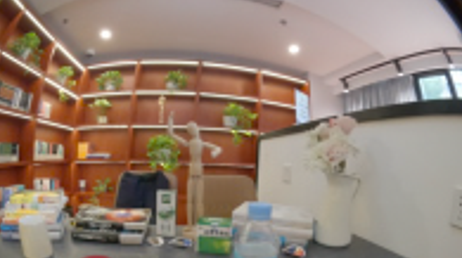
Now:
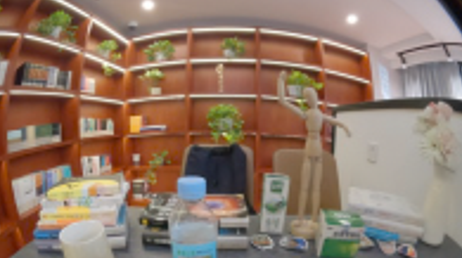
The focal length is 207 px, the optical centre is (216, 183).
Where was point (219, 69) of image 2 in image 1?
[161, 101]
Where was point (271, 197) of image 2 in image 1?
[162, 207]
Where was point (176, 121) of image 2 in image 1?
[119, 150]
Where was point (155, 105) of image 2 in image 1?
[101, 133]
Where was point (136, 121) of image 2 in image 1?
[83, 148]
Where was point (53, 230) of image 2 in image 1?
[13, 224]
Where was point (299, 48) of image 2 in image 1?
[239, 80]
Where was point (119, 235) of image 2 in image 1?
[56, 231]
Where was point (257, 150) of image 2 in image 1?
hidden
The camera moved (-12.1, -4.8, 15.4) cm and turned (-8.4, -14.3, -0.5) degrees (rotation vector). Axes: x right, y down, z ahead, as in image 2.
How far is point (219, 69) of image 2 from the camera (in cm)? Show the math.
In image 1: (161, 101)
Lens distortion: too large to triangulate
Depth by eye: about 206.6 cm
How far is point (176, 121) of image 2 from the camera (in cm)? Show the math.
In image 1: (119, 150)
Lens distortion: too large to triangulate
Depth by eye: about 237.1 cm
